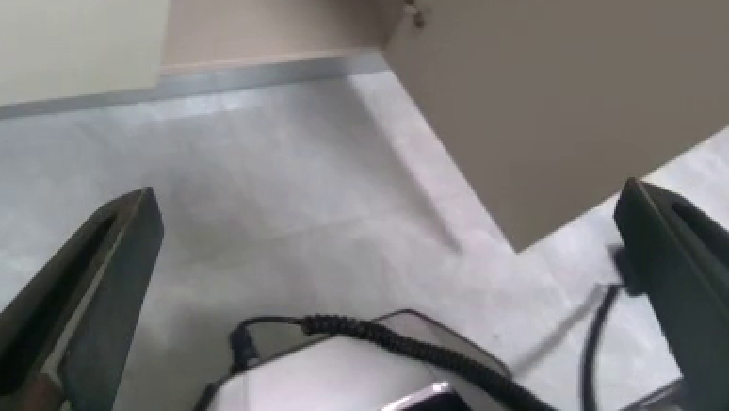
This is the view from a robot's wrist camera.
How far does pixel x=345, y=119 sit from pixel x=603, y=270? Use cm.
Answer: 56.2 cm
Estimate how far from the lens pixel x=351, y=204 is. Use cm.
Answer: 101.6 cm
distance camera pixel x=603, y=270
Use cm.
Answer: 117.0 cm
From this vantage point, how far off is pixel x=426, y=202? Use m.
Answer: 1.077 m
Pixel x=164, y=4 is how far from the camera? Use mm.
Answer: 705 mm
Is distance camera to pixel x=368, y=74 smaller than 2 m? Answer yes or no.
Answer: yes
